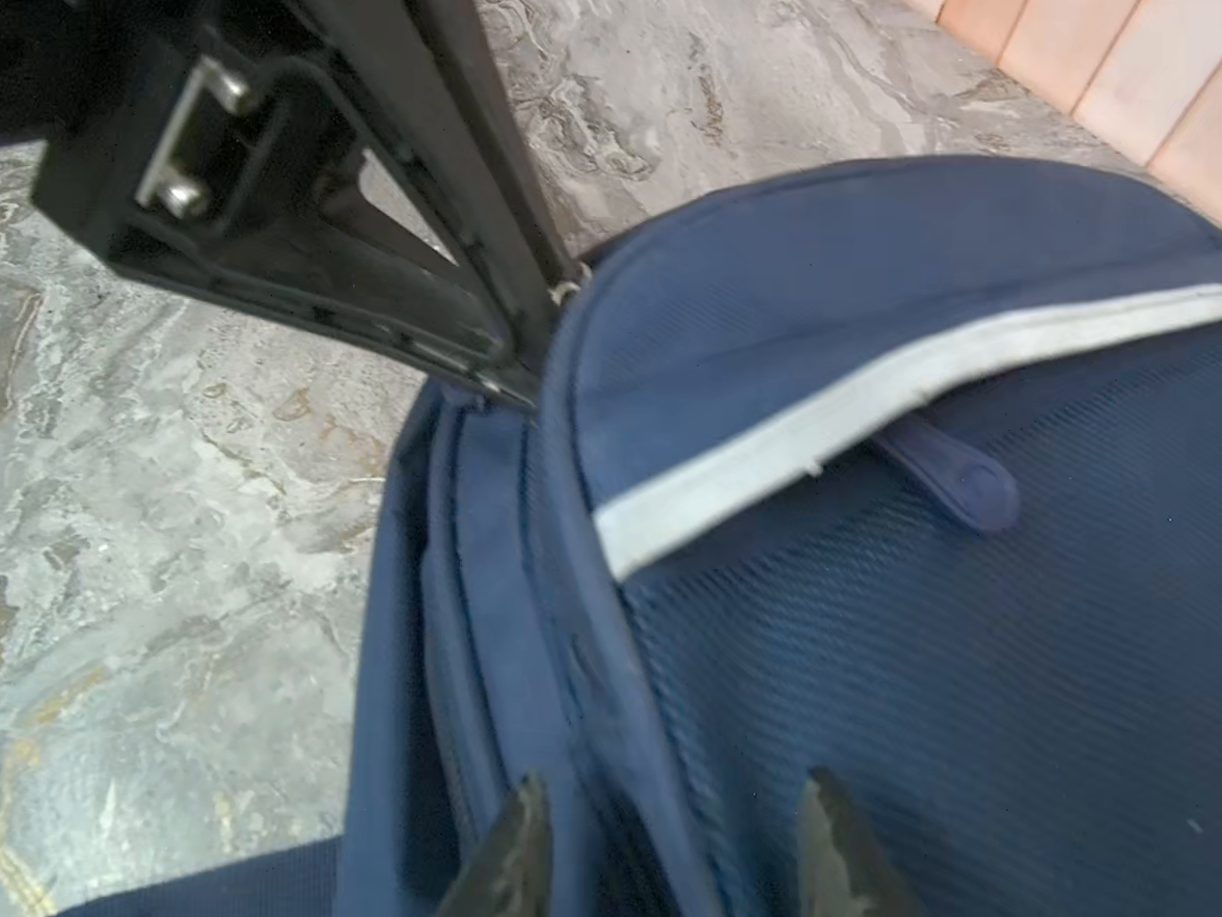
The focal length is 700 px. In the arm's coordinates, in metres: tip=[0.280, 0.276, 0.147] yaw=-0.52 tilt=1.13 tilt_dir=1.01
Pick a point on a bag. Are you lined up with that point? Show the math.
Bag: at (960, 504)
Where the gripper would land if lowered straight down: (666, 808)
Gap right in the picture: about 0.056 m
Gap up in the picture: about 0.048 m
Picture right, in the arm's axes = (cos(yaw), sin(yaw)) = (cos(-0.52), sin(-0.52)) = (0.868, -0.497)
Picture up, in the arm's axes = (-sin(yaw), cos(yaw)) = (0.497, 0.868)
Move = gap right * picture right + gap up * picture up = 0.056 * (0.868, -0.497) + 0.048 * (0.497, 0.868) = (0.072, 0.014) m
Target = tip + move = (0.280, 0.276) + (0.072, 0.014) = (0.352, 0.290) m
Length of the move = sqrt(0.072^2 + 0.014^2) = 0.073 m
Lined up (within 0.02 m)? 0.073 >= 0.02, so no
